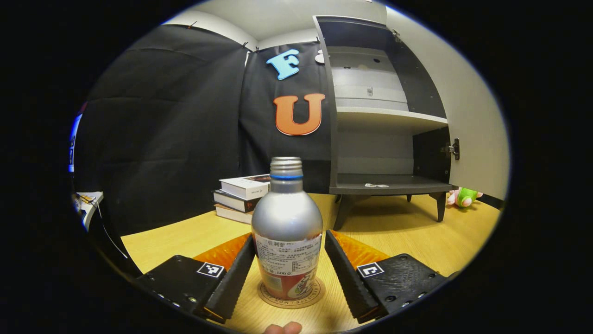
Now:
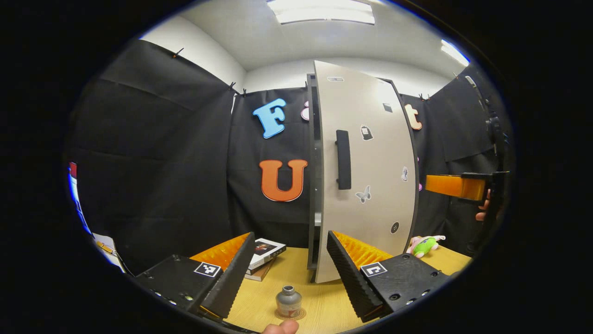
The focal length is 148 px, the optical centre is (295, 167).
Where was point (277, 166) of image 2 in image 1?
[293, 100]
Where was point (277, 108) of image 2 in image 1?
[290, 56]
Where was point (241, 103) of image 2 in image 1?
[254, 57]
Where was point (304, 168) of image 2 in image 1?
[322, 100]
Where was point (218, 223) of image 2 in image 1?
[226, 165]
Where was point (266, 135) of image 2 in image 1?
[280, 77]
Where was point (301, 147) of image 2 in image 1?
[317, 84]
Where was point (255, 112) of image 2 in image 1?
[268, 61]
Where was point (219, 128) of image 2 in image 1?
[233, 74]
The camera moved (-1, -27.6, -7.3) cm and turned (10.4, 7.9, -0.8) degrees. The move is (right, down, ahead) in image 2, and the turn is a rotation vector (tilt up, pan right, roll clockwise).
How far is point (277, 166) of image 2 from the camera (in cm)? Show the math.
Same point in image 1: (293, 100)
Lens distortion: too large to triangulate
Depth by eye ≈ 90.6 cm
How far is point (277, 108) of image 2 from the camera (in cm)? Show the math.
Same point in image 1: (290, 56)
Lens distortion: too large to triangulate
Depth by eye ≈ 102.9 cm
